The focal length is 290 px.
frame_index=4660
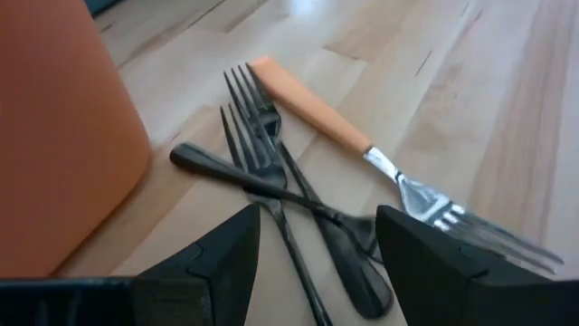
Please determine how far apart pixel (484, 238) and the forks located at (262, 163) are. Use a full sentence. The segment joining pixel (484, 238) and the forks located at (262, 163) has a length of 11.9 centimeters.
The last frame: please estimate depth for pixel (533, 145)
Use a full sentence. The estimated depth of pixel (533, 145) from the camera is 16.3 centimeters.
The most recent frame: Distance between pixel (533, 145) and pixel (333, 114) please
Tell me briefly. The 3D distance between pixel (533, 145) and pixel (333, 114) comes to 11.4 centimeters.
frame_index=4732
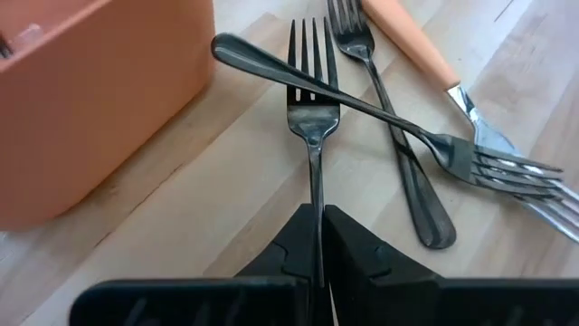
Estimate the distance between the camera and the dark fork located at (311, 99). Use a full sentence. Seen from the camera, the dark fork located at (311, 99) lies at a depth of 13.9 centimeters.
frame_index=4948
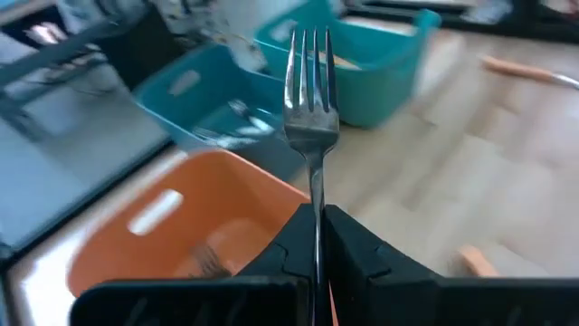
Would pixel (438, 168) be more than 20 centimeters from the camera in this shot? Yep
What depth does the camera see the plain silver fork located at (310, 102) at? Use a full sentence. The plain silver fork located at (310, 102) appears at a camera distance of 12.2 centimeters.
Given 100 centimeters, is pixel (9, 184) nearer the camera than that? Nope
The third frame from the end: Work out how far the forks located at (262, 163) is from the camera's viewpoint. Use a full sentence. Looking through the camera, the forks located at (262, 163) are about 17.2 centimeters away.
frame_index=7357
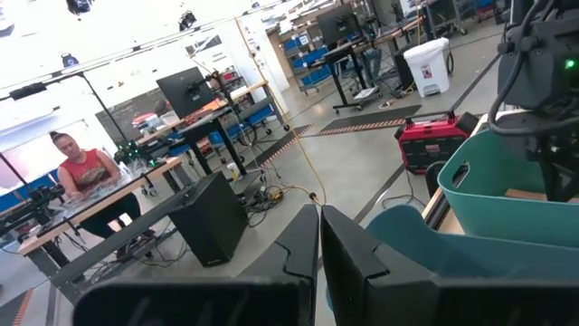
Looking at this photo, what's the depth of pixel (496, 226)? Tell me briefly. Pixel (496, 226) appears at a camera distance of 34.3 centimeters.
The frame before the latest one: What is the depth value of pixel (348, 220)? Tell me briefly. In camera coordinates, pixel (348, 220) has a depth of 8.9 centimeters.
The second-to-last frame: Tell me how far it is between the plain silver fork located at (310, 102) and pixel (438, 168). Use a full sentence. Between the plain silver fork located at (310, 102) and pixel (438, 168), the distance is 32.2 centimeters.
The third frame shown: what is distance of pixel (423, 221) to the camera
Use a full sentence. From where the picture was taken, pixel (423, 221) is about 34.0 centimeters away.
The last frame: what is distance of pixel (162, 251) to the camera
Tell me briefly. Pixel (162, 251) appears at a camera distance of 303.9 centimeters.
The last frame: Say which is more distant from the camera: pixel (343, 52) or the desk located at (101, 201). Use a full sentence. Between pixel (343, 52) and the desk located at (101, 201), the one lying at greater depth is pixel (343, 52).
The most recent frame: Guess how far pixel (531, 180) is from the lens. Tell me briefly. Along the camera's viewing axis, pixel (531, 180) is 45.4 centimeters out.
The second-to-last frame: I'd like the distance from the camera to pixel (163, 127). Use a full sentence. The estimated depth of pixel (163, 127) from the camera is 40.9 centimeters.
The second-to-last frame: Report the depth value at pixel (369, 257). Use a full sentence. From the look of it, pixel (369, 257) is 6.6 centimeters from the camera.
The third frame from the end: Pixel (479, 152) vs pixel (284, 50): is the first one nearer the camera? Yep
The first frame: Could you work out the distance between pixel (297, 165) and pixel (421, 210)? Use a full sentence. Measured in 3D, the distance from pixel (297, 165) to pixel (421, 210) is 7.0 centimeters.
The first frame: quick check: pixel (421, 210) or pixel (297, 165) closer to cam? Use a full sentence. For pixel (421, 210) versus pixel (297, 165), closer to the camera is pixel (421, 210).
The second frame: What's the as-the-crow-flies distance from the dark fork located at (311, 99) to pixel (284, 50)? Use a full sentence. The distance from the dark fork located at (311, 99) to pixel (284, 50) is 5.9 centimeters.
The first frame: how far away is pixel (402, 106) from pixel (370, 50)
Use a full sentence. Measured point to point, pixel (370, 50) and pixel (402, 106) are 6.4 centimeters apart.
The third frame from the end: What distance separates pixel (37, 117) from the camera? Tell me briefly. The depth of pixel (37, 117) is 9.3 centimeters.
